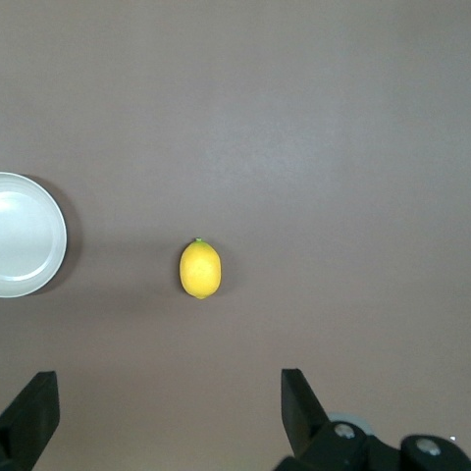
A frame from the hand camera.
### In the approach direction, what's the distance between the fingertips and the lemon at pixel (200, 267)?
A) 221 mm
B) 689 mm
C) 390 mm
C)

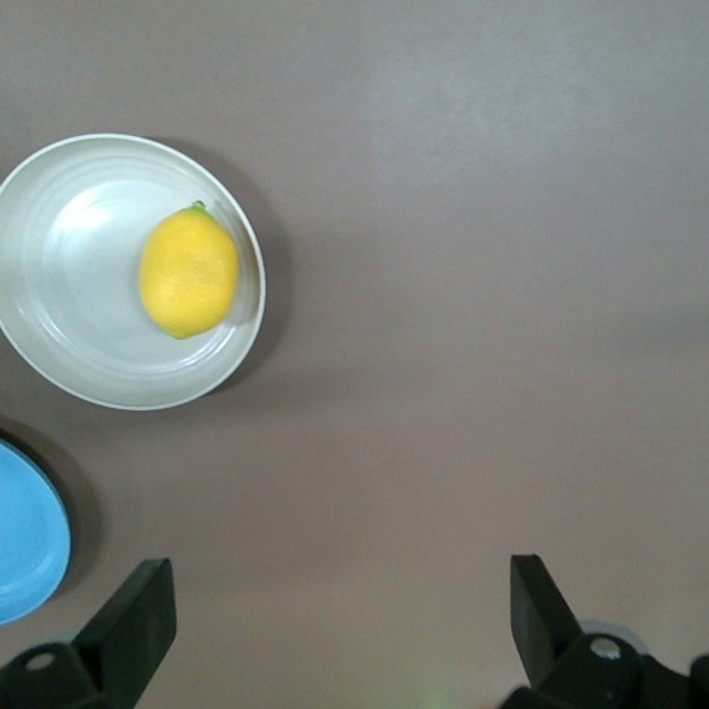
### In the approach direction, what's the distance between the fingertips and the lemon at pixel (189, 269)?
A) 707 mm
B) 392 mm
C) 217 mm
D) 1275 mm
C)

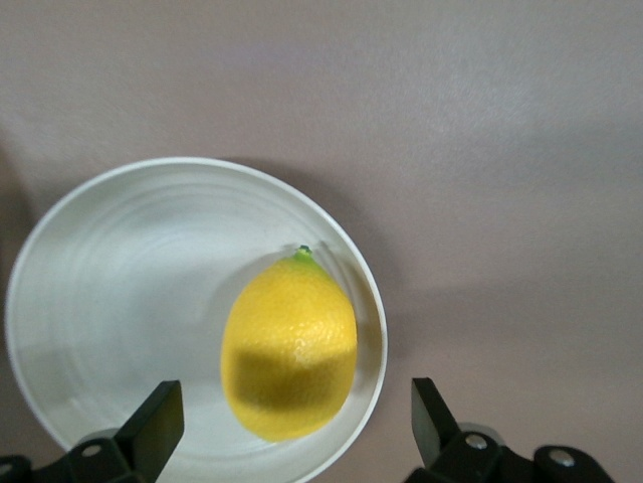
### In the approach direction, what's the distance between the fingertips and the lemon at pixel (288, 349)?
8 mm.

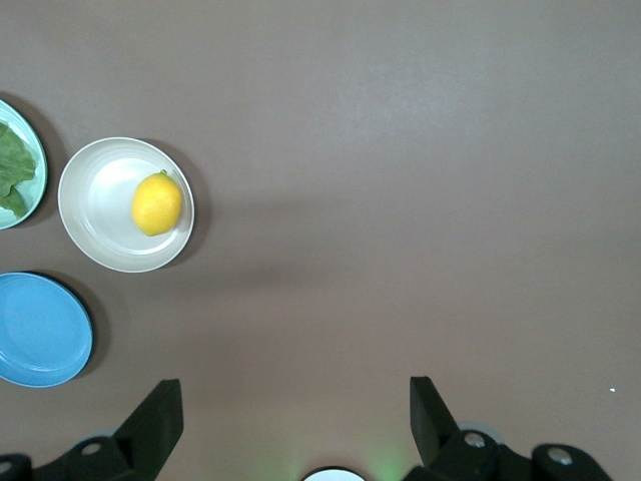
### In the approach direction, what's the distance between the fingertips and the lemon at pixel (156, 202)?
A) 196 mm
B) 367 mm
B)

